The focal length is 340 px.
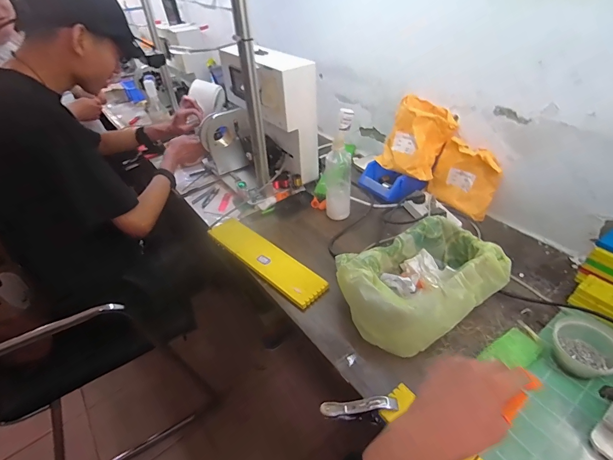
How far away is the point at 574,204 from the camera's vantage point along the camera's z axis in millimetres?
710

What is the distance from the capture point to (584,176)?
66.8 centimetres

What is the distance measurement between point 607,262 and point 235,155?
36.47 inches

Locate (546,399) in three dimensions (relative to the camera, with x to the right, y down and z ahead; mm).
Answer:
(365, 258, 520)

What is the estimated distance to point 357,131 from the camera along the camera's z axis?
115.9 centimetres

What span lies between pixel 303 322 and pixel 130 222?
48.9cm

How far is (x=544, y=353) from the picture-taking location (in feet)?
1.842

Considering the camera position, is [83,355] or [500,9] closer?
[500,9]

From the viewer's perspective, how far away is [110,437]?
1.194 m

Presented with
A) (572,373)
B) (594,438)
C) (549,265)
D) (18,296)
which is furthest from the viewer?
(18,296)

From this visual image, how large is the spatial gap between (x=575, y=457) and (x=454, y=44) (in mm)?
896

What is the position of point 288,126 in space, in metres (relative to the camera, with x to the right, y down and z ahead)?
(-0.048, -0.267, 0.890)

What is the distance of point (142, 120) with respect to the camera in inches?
61.77

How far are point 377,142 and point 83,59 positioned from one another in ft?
2.637

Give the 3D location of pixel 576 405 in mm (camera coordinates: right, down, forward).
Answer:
(402, 260, 507)

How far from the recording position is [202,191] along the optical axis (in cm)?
105.3

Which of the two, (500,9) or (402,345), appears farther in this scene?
(500,9)

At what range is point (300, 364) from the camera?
1281mm

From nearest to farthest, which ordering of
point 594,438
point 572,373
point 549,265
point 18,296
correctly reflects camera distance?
1. point 594,438
2. point 572,373
3. point 549,265
4. point 18,296

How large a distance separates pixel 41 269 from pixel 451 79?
3.599ft

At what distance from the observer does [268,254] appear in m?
0.799

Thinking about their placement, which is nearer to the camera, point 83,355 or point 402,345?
point 402,345

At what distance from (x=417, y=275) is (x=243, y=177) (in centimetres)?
61.5
